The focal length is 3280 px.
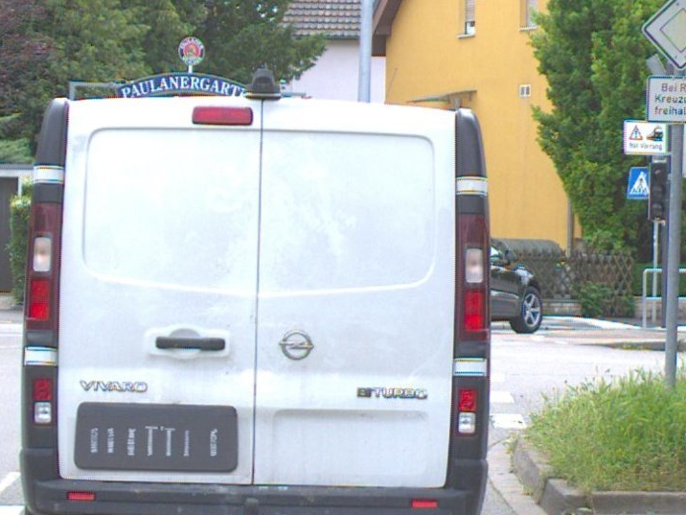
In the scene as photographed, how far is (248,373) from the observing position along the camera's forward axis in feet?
40.3

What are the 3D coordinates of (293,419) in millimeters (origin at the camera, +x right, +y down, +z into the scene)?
(-187, 602, 12318)

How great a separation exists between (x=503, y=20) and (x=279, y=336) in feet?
191

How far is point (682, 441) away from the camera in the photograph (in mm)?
16284

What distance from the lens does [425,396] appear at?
12.4 meters

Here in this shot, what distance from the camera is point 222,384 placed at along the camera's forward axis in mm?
12328

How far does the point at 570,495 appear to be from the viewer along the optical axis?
667 inches

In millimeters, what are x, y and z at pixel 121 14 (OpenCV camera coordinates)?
(-4711, -5119, 69933)

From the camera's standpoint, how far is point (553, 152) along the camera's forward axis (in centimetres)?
6736

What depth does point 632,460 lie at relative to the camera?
644 inches

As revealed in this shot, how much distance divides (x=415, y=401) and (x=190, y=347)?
34.3 inches

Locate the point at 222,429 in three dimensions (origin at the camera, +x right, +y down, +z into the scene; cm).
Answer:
(-45, 63, 1226)

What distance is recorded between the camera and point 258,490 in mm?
12346

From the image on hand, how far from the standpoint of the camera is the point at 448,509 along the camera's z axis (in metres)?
12.2

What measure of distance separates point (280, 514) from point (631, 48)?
51.2 meters
